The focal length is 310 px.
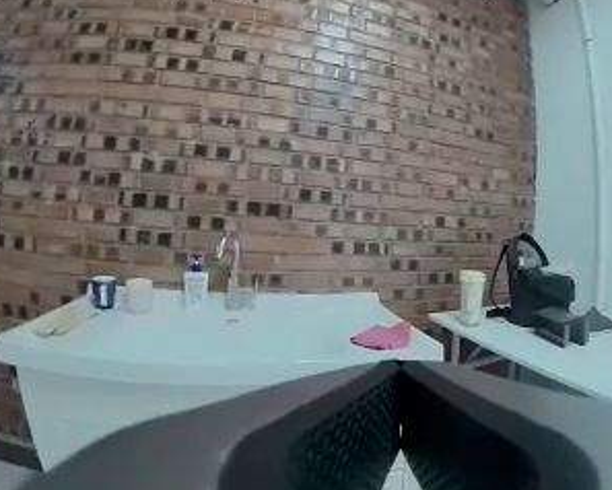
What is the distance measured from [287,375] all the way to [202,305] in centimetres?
47.4

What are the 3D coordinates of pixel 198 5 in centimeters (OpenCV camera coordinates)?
(-47.5, -90.6, 104.8)

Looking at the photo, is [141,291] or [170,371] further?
[141,291]

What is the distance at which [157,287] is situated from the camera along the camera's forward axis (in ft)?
3.58

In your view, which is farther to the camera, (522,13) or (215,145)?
(522,13)

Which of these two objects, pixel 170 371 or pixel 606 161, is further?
pixel 606 161

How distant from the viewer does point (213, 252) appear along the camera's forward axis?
111.3cm

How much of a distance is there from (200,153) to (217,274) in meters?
0.42

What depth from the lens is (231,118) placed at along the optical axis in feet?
3.60

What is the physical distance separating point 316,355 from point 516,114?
5.234ft

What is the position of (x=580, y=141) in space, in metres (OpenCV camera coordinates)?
(1.335, -0.519, 1.094)

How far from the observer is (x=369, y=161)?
3.924 ft

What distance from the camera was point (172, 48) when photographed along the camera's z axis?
1.04 metres

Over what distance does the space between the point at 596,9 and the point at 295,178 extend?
1.81 metres

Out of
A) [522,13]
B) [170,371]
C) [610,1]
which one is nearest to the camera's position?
[170,371]

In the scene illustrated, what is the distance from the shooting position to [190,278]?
3.333ft

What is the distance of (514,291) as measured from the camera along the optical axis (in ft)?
3.21

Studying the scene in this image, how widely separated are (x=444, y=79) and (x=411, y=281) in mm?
971

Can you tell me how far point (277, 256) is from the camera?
1153 millimetres

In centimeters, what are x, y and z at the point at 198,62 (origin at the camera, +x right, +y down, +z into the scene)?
(-42.5, -65.1, 106.6)

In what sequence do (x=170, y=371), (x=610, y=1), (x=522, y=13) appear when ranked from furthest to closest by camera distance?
(x=522, y=13) > (x=610, y=1) > (x=170, y=371)

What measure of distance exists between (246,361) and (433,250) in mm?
933

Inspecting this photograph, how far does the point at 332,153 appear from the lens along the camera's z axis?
3.833 feet
